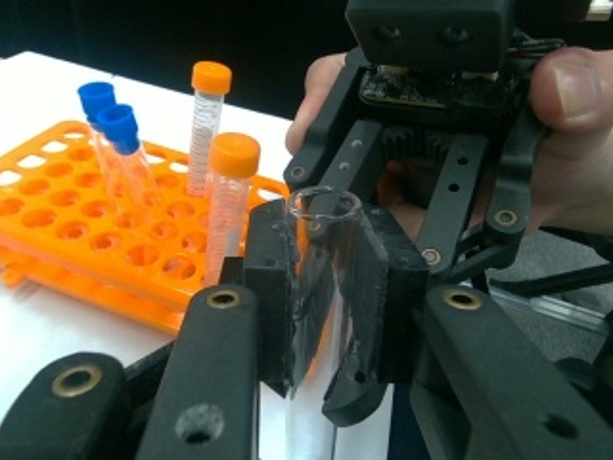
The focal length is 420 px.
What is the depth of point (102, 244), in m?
0.236
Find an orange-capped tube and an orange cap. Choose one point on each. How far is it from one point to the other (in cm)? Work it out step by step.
Orange-capped tube: at (209, 71), depth: about 22.3 cm
Orange cap: at (236, 148), depth: about 16.8 cm
Difference in the image plane: about 5.6 cm
Depth difference = 22.3 - 16.8 = 5.5 cm
Distance = sqrt(difference in the image plane^2 + depth difference^2) = sqrt(5.6^2 + 5.5^2) = 7.8 cm
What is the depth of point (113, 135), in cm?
18.6
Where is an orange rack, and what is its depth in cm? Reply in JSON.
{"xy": [27, 211], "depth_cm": 23.9}
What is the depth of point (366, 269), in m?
0.084
